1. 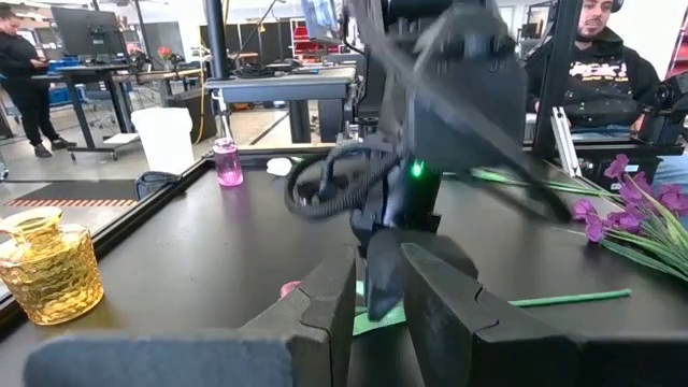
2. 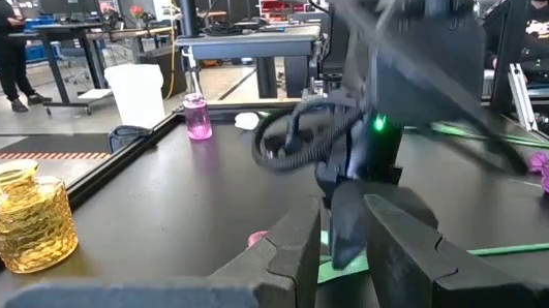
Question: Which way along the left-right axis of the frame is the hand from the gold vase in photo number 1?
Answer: Right

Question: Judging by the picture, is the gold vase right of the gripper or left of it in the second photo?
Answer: Left

